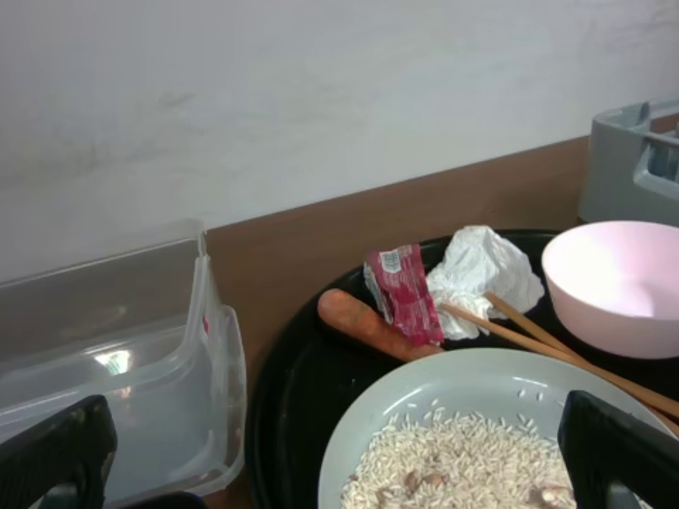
Please report how much more distance separates the camera from the packet seen at (399, 289) than from point (635, 489). The depth of the packet seen at (399, 289) exceeds that of point (635, 489) by 11.7 inches.
Less than 20 inches from the camera: is that where the tub seen at (58, 369) is? (yes/no) Yes.
Compute the depth of point (382, 354) in camera coordinates. Point (382, 354) is at a depth of 13.9 inches.
Is point (102, 267) nearer the camera than point (433, 485), or is it the reverse? Comparing how far point (102, 267) and point (433, 485) are from the camera, the nearer is point (433, 485).
Quick one: depth of point (4, 119)? From the viewpoint of this photo, point (4, 119) is 20.0 inches away.
